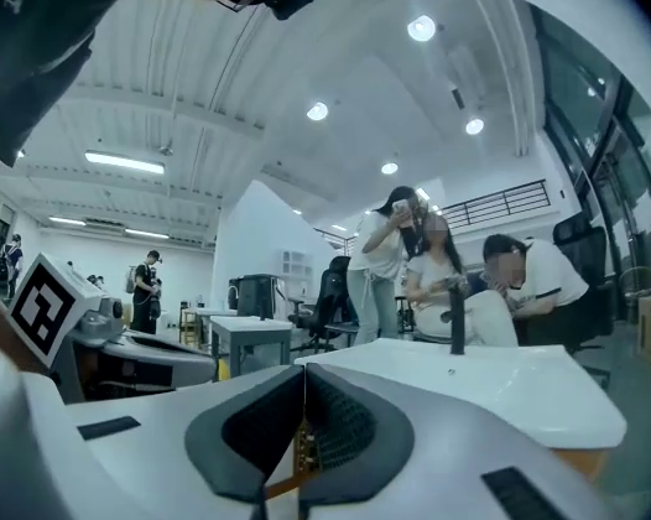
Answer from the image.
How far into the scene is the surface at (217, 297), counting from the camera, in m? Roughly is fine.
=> 2.65 metres
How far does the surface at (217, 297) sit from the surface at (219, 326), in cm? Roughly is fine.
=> 184 centimetres
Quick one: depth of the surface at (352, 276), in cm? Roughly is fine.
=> 140 centimetres
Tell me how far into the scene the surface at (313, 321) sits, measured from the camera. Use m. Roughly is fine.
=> 1.73 metres
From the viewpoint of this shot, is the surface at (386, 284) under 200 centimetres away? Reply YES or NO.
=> YES
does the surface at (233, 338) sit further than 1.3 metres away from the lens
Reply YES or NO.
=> NO
